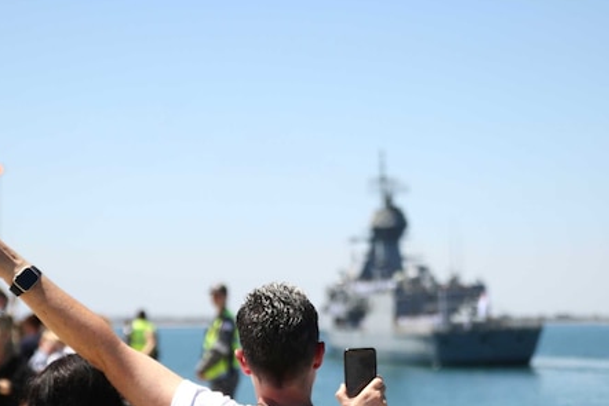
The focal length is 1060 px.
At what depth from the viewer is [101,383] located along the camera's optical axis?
296 cm

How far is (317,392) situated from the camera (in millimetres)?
70924

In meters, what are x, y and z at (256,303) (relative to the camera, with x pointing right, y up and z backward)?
(-0.12, -0.25, -2.66)

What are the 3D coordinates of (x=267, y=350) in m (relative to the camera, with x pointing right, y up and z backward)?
(-0.09, -0.37, -2.65)

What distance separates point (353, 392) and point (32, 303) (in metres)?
0.92

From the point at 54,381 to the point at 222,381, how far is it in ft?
29.6

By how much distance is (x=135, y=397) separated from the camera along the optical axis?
8.71 feet

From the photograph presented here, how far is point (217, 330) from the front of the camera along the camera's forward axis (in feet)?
38.4

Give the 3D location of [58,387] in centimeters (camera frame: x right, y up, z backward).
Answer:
(-68, -52, -295)

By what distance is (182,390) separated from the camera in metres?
2.66

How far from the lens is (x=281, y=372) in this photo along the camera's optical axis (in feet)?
8.73

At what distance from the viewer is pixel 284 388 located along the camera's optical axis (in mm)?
2663

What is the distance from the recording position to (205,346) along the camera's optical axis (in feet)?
38.6

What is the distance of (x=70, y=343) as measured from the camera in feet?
8.86
